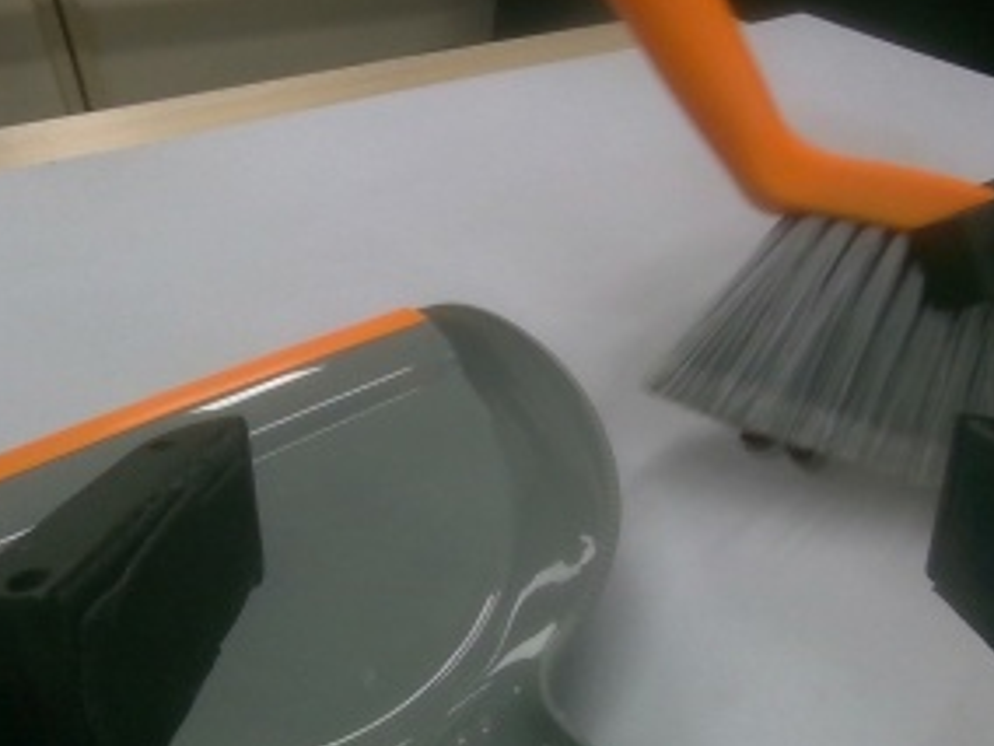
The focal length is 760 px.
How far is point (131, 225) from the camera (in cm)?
30.3
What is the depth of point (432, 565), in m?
0.193
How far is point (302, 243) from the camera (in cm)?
30.4
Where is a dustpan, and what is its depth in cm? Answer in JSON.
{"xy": [372, 712], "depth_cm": 16.3}
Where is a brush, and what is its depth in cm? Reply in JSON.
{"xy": [824, 358], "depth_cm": 20.1}
